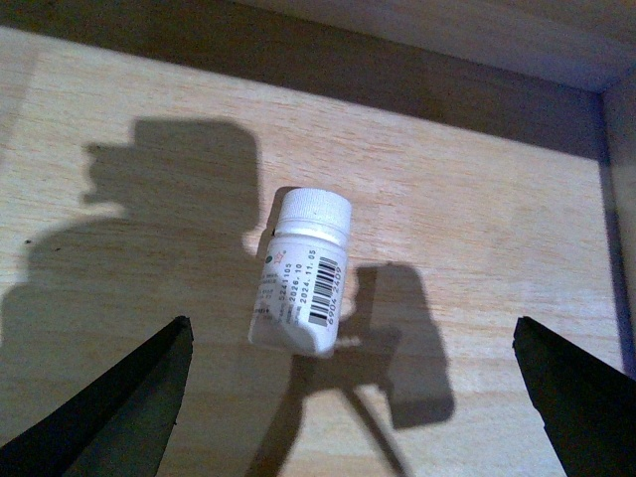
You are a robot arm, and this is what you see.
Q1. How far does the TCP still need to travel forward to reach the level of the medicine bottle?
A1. about 3.1 cm

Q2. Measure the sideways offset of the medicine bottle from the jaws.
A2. 1.3 cm left

